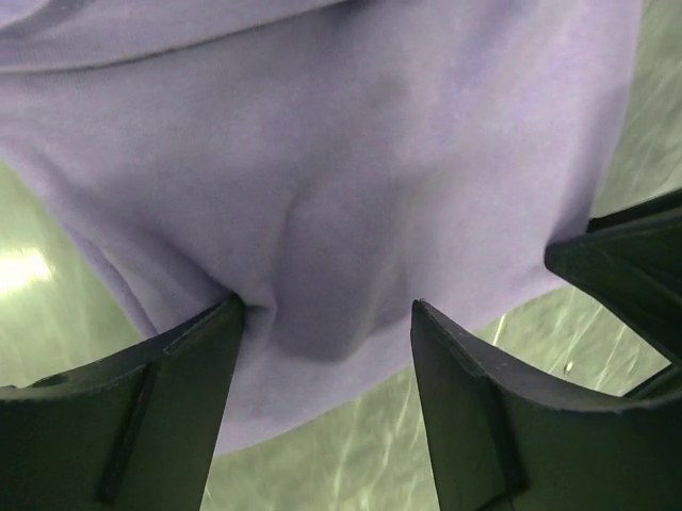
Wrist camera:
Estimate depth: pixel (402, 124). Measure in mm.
~145mm

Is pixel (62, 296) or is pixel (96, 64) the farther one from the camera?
Pixel (62, 296)

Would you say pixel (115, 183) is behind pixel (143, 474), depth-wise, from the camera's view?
Yes

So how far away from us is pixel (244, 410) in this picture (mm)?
~166mm

